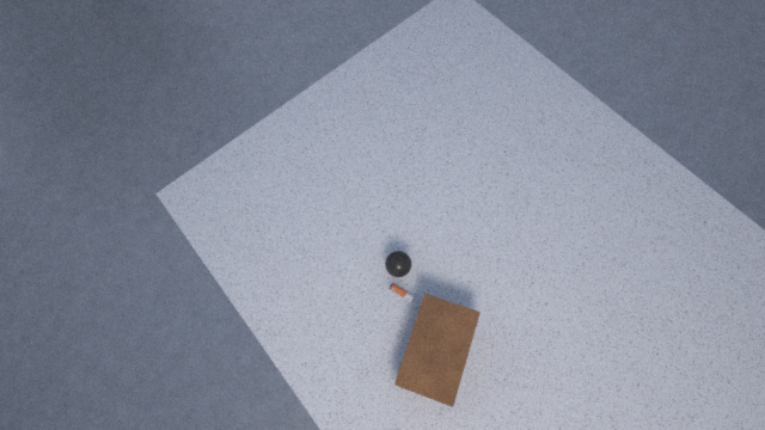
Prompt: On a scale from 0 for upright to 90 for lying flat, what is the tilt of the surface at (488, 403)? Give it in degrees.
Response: About 90 degrees.

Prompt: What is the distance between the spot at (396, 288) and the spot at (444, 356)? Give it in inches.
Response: About 8.1 inches.

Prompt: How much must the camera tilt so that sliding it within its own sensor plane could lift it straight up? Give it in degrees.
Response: About 68 degrees.

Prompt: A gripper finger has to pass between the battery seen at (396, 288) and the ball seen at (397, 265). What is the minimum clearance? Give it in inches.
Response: About 0.6 inches.

